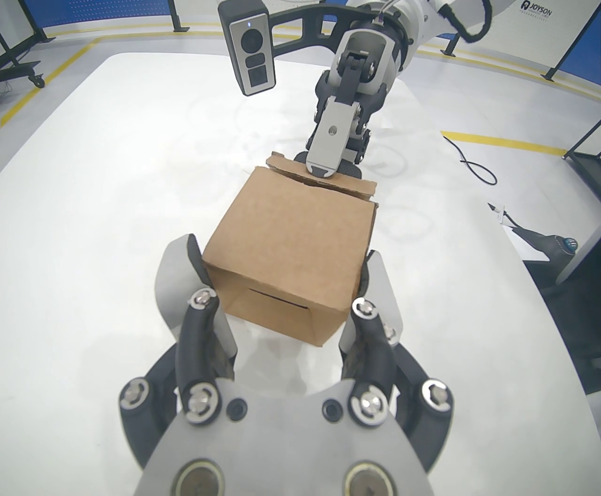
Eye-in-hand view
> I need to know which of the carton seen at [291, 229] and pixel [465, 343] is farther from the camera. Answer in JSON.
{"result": "pixel [465, 343]"}
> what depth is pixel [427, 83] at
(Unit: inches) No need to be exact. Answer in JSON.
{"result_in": 74}
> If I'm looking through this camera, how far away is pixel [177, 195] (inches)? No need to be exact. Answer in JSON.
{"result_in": 9}
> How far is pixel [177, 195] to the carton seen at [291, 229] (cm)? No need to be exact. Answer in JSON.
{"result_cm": 17}
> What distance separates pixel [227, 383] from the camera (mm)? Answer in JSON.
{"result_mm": 63}
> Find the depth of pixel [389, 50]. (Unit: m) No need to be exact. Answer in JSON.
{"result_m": 0.15}
